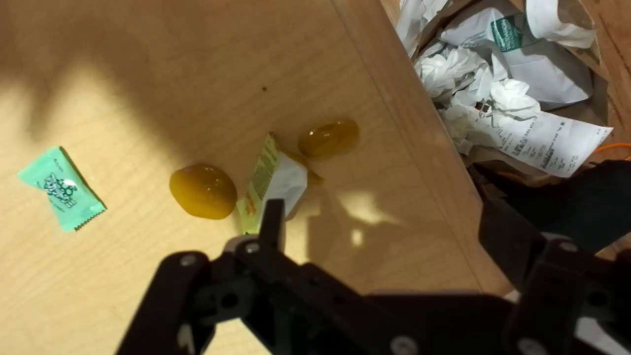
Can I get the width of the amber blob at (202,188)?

about 1.9 inches

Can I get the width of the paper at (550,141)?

about 3.2 inches

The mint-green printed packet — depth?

about 10.4 inches

